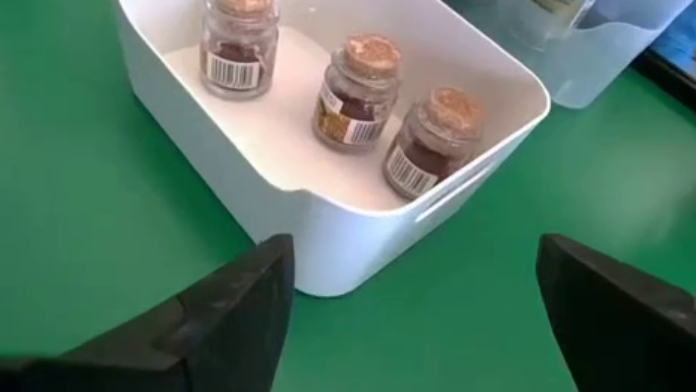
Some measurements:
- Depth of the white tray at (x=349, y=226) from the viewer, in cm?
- 17.1 cm
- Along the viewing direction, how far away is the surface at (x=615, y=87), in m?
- 0.404 m
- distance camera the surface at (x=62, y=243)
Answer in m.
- 0.215 m
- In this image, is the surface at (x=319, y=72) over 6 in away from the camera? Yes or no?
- yes
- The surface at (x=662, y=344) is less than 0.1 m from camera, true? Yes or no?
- yes
